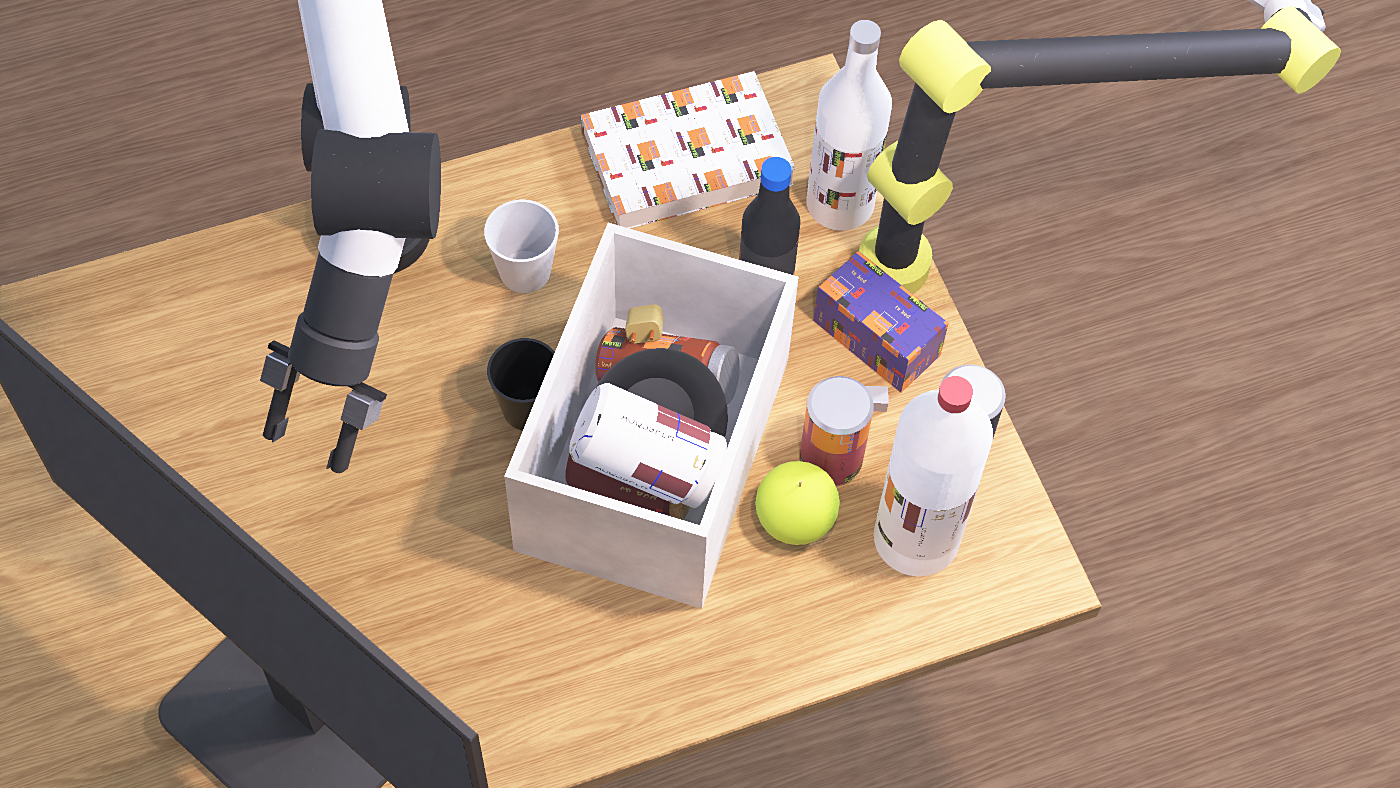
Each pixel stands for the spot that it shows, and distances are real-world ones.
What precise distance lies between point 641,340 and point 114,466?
1.940 ft

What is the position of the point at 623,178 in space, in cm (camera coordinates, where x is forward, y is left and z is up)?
(235.0, 8.4, 23.6)

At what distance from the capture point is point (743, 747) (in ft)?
9.52

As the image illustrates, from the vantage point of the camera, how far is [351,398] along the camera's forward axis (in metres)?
1.87

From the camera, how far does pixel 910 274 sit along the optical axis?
2.30 meters

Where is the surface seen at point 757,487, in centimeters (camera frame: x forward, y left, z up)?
(221.1, -5.9, -9.6)

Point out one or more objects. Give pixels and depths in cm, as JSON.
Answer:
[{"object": "box", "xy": [880, 321], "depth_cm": 222.7}, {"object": "bottle", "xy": [849, 135], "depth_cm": 220.8}]

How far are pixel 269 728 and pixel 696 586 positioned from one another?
0.43 meters

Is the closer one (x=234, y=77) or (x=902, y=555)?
(x=902, y=555)

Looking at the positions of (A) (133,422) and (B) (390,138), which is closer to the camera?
(B) (390,138)

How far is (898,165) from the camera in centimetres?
215.4

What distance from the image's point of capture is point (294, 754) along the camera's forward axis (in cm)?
205.1

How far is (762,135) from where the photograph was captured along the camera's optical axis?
7.814 feet

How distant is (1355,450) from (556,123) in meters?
1.31

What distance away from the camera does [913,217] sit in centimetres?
218.3

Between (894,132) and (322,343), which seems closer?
(322,343)

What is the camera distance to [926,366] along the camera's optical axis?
7.465 feet

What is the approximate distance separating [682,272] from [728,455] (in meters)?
0.23
